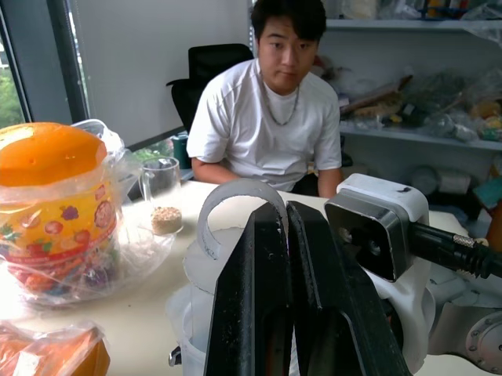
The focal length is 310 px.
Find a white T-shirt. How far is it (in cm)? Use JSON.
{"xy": [236, 133], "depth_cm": 93.5}
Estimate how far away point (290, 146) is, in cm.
95.2
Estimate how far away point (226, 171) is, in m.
0.962
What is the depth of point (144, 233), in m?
0.445
